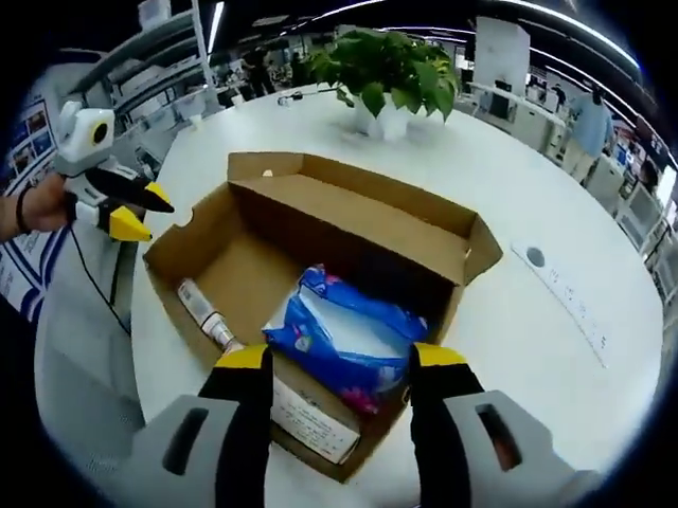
Prompt: How far is the white tube near column 203, row 312 away from point column 263, row 144 in inches? Return JSON.
Response: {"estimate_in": 20.2}

Prompt: Distance of the blue soft pack near column 344, row 339 from the lens in inches? Return JSON.
Response: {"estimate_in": 6.3}

Prompt: From this vantage point, how far off is the white tube near column 203, row 312 in inches? Return JSON.
Response: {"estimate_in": 8.0}

Prompt: What distance separates point column 471, row 253 from the camera in inches? Return JSON.
Response: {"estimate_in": 7.4}

Prompt: What's the distance from my viewpoint to point column 389, row 89 in inches? Return JSON.
Response: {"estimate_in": 14.6}

Prompt: Would point column 432, row 222 be farther from the viewpoint than point column 339, row 231? Return JSON.
Response: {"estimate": true}

Prompt: what is distance between point column 254, row 234 and the blue soft pack near column 344, row 339
(in inches) Return JSON.
Response: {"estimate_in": 8.6}

Prompt: Compute the norm of the vector from point column 375, row 318 to point column 339, row 231. (in inches) Return JSON.
Response: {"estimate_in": 3.1}

